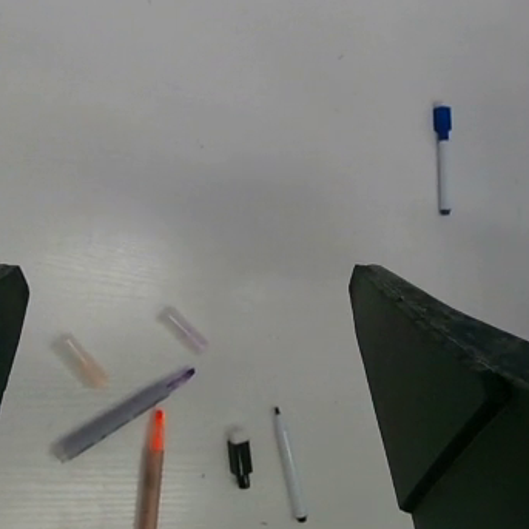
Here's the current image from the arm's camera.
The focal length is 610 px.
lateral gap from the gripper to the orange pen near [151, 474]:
Left 3.2cm.
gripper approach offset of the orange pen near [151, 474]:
3.4cm.
